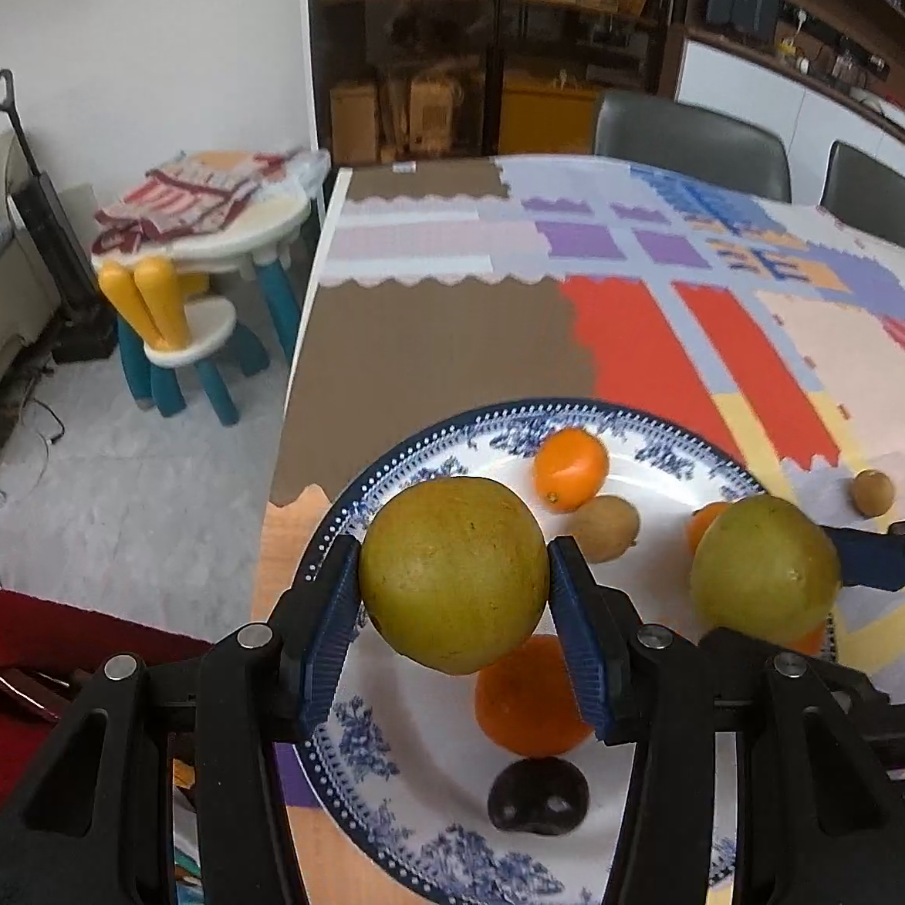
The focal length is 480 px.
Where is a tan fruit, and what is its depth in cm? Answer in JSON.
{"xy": [452, 555], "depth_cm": 9.9}
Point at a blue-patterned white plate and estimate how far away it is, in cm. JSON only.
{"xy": [401, 764], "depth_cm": 12.3}
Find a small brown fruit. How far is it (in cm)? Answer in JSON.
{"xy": [602, 527], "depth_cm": 16.7}
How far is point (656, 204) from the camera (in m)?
0.442
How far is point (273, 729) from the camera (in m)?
0.062
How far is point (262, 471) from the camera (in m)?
1.087
